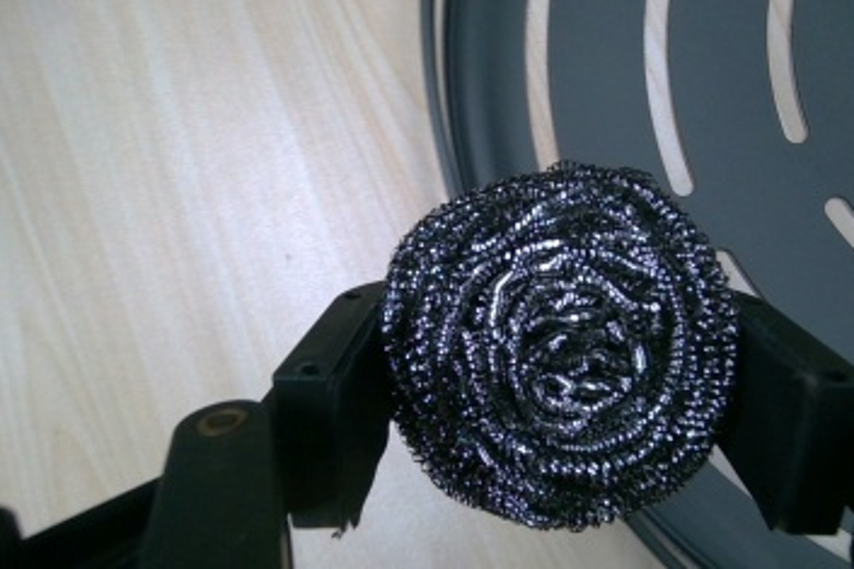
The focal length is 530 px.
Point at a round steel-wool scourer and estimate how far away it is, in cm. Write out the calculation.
Location: (560, 308)
Endpoints: (518, 178), (604, 521)
Span in pixels = sqrt((604 - 518)**2 + (521 - 178)**2) = 354 px
Physical span ~ 4.6 cm
Distance = focal length * physical span / span in pixels = 530 * 4.6 / 354 = 6.9 cm
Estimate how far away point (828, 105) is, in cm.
17.0
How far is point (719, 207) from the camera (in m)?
0.17
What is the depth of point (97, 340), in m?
0.19
